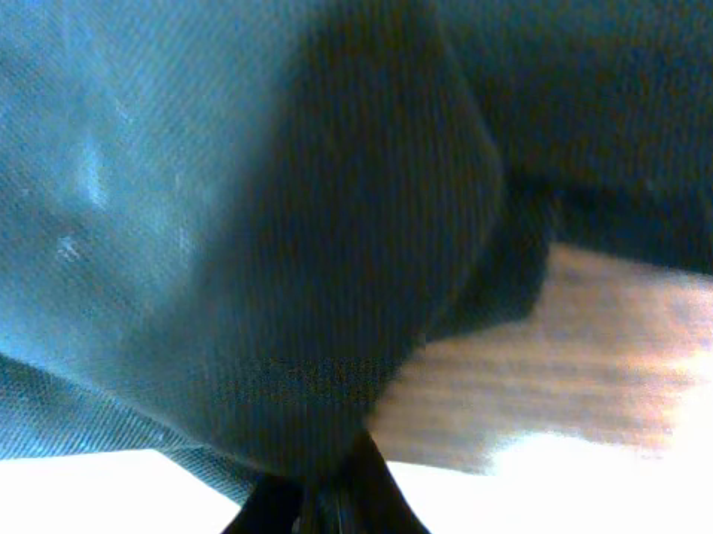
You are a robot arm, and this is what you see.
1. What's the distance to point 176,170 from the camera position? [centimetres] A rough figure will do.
8 centimetres
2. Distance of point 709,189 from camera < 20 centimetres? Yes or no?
Yes
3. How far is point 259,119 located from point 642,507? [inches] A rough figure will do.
4 inches
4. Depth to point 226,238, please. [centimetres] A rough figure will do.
9 centimetres
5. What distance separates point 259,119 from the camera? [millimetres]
79 millimetres
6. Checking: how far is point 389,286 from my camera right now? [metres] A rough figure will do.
0.08 metres
